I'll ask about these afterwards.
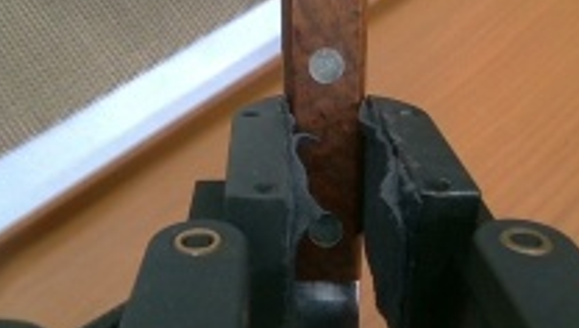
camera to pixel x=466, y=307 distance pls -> 3.1 inches
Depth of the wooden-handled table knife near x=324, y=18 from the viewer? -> 3.6 inches
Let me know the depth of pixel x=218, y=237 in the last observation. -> 2.8 inches
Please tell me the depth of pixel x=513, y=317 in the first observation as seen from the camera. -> 2.5 inches
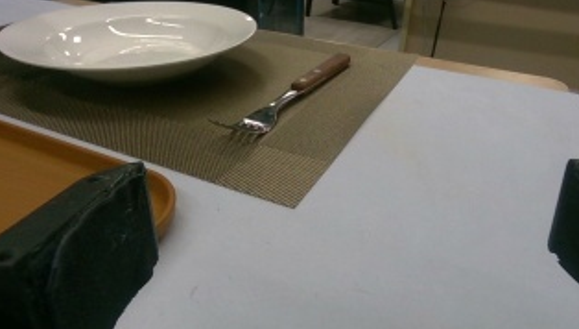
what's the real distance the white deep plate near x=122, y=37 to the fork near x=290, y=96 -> 8.4 inches
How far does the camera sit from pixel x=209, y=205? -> 8.7 inches
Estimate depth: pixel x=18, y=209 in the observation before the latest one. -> 6.9 inches
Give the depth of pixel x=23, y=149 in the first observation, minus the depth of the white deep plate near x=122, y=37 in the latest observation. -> -10.0 inches
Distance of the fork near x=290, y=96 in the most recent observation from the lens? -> 13.0 inches
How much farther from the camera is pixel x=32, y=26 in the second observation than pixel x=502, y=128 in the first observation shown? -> 6.6 inches
